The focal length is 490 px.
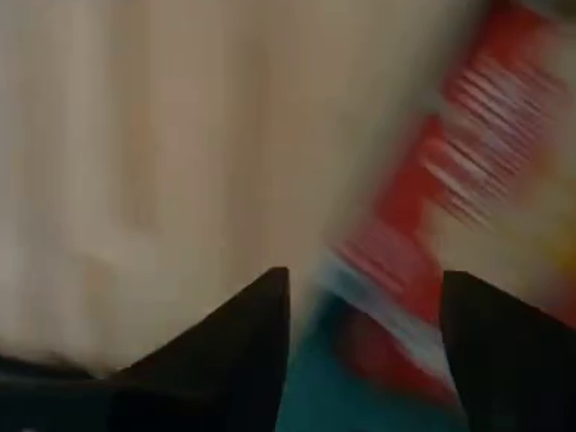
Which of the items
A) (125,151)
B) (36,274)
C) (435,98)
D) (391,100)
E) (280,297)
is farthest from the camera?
(36,274)

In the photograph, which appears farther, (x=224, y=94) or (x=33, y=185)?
(x=33, y=185)

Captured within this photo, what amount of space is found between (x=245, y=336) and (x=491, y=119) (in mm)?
153

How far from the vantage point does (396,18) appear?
10.28 inches

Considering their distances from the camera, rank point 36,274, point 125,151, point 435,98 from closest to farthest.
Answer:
point 435,98 → point 125,151 → point 36,274

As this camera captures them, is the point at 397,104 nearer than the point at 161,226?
Yes

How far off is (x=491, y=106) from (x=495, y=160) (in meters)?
0.02

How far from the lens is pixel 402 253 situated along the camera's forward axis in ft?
0.66

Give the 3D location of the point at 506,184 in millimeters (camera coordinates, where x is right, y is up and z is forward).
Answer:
(86, 12, 184)

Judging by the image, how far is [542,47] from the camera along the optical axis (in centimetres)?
17.6

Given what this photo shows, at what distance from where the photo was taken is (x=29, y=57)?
31.1 centimetres

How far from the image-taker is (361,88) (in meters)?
0.28

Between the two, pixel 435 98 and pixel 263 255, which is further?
pixel 263 255

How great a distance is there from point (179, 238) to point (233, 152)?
0.237ft

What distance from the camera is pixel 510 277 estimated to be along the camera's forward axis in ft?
0.61

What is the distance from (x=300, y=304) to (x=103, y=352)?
0.16m

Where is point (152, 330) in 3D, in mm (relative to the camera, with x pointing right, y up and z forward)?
(-98, -83, 363)

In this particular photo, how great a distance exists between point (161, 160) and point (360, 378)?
180 mm

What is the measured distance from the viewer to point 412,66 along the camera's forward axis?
26.8 cm

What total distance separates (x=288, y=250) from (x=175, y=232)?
77 mm

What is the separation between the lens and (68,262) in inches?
14.06

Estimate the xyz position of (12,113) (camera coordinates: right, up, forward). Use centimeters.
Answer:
(-17.7, 6.6, 32.6)

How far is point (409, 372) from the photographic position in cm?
24.9
